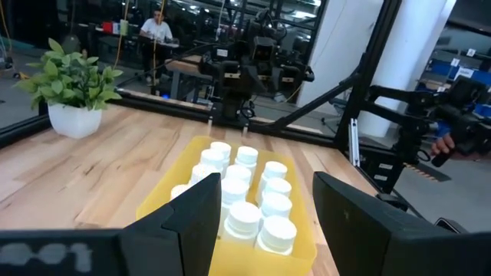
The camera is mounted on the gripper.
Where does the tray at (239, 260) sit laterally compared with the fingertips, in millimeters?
18 millimeters left
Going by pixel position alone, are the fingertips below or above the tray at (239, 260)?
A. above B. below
A
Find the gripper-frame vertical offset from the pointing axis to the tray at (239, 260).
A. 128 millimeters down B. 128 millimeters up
A
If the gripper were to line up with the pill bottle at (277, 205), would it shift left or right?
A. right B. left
A
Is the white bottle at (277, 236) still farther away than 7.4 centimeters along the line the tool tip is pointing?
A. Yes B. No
A
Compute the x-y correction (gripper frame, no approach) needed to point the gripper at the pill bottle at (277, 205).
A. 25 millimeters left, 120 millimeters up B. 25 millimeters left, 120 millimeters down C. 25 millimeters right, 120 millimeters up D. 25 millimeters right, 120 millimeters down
D
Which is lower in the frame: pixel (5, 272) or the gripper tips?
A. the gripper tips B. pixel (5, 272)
B
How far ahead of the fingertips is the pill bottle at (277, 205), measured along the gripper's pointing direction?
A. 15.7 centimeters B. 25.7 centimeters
A
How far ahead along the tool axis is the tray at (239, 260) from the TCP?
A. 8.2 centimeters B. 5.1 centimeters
A
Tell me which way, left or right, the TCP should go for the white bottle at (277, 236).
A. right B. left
A
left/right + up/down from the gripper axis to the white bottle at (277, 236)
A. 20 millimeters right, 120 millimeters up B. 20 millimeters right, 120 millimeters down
B
